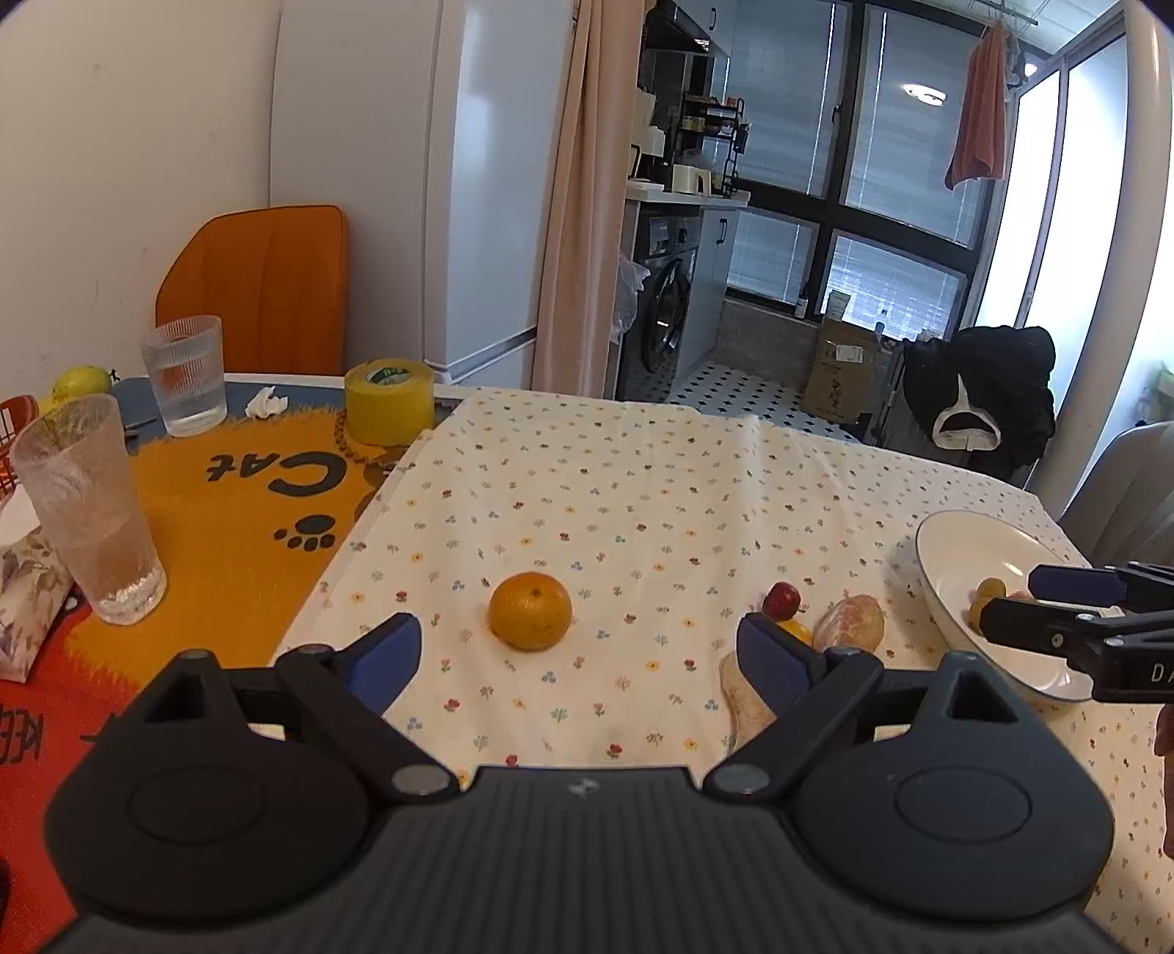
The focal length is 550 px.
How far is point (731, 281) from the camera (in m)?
2.721
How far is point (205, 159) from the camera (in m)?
0.772
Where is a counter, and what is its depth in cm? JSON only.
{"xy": [685, 197], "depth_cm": 164.6}
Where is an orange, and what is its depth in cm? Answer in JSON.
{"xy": [529, 610], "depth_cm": 27.1}
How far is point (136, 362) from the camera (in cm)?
83.3
